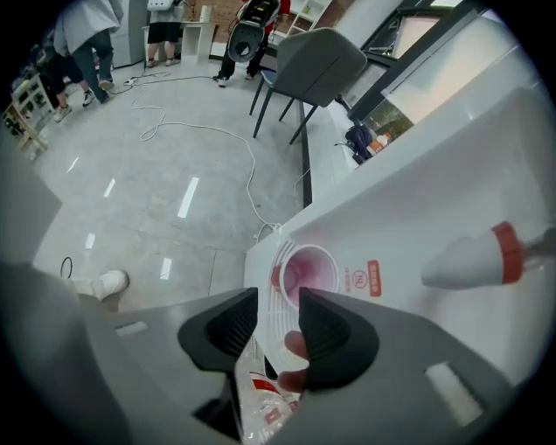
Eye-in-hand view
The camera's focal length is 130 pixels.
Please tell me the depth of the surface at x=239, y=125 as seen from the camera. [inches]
35.3

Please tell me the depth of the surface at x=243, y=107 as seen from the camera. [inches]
39.7

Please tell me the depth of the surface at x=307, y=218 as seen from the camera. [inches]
6.7

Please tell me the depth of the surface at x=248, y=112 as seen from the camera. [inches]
39.5

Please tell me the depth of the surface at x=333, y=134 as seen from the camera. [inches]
27.1

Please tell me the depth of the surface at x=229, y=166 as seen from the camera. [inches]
29.4

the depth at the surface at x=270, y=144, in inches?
37.4

